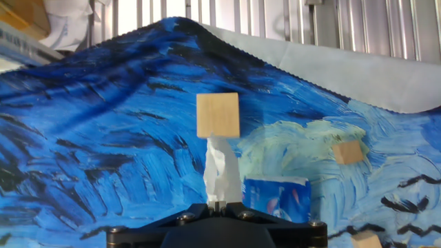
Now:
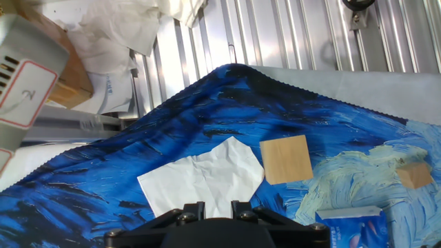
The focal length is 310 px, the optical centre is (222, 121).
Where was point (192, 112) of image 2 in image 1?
[140, 64]
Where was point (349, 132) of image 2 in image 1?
[289, 103]
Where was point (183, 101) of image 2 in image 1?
[127, 46]
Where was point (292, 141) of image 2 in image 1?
[224, 97]
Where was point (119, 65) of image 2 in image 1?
[76, 9]
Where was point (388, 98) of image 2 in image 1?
[333, 74]
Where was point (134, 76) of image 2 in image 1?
[91, 22]
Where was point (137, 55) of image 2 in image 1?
[97, 3]
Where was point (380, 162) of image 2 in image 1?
[315, 136]
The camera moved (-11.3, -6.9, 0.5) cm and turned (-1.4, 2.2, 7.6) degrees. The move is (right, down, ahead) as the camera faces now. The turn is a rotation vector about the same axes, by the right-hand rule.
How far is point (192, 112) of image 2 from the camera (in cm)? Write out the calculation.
Same point in image 1: (140, 64)
Lens distortion: small
Without the rotation = (140, 64) rotated by (1.4, -2.2, -7.6) degrees = (119, 68)
Disparity in x = 119 - 192 = -73 px
Pixels from centre = 119 - 222 = -103 px
Depth = (focal length * move right - pixels from centre * move ahead) / disparity = (310 * (-11.3) - (-103) * 0.5) / (-73) = (-3503 - (-51.5)) / (-73) = -3451.5 / (-73) = 47.3 cm
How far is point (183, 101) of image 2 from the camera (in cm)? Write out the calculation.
Same point in image 1: (127, 46)
Lens distortion: small
Without the rotation = (127, 46) rotated by (1.4, -2.2, -7.6) degrees = (103, 51)
Disparity in x = 103 - 183 = -80 px
Pixels from centre = 103 - 222 = -119 px
Depth = (focal length * move right - pixels from centre * move ahead) / disparity = (310 * (-11.3) - (-119) * 0.5) / (-80) = (-3503 - (-59.5)) / (-80) = -3443.5 / (-80) = 43.0 cm
